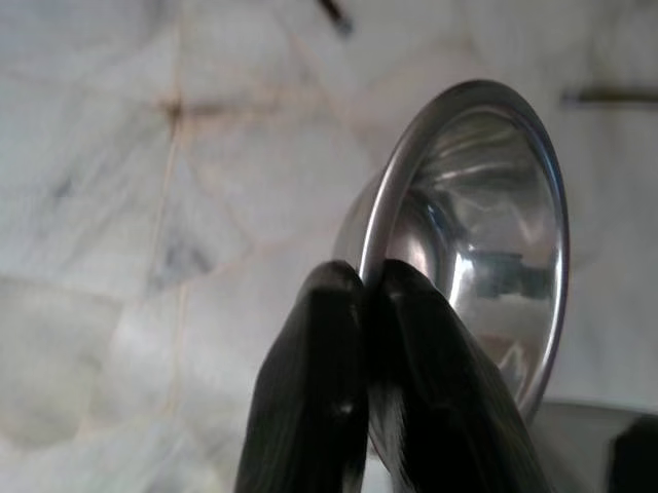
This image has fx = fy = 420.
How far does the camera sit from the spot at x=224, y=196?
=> about 66.7 cm
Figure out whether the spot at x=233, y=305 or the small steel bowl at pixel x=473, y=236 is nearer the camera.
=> the small steel bowl at pixel x=473, y=236
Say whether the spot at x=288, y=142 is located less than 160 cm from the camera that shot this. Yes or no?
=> yes
